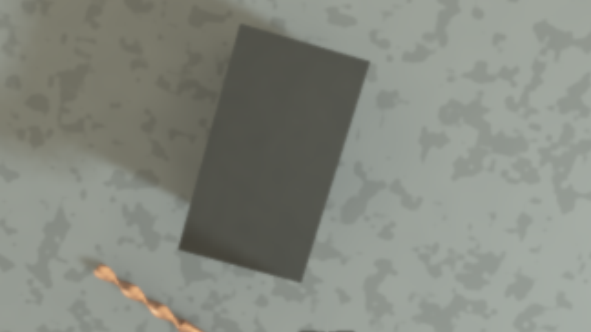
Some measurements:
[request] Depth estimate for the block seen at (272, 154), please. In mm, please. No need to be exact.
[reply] Approximately 150 millimetres
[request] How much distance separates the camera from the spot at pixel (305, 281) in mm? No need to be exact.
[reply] Approximately 210 millimetres
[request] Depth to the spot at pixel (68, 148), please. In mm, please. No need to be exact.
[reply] Approximately 193 millimetres
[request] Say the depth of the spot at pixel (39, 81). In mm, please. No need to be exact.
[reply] Approximately 188 millimetres
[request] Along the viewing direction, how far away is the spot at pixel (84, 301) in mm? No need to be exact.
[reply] Approximately 204 millimetres
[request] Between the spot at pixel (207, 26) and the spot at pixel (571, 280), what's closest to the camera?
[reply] The spot at pixel (207, 26)
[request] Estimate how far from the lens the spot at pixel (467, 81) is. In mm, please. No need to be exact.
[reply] Approximately 201 millimetres
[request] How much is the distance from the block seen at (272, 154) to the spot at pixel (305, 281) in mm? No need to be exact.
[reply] Approximately 78 millimetres
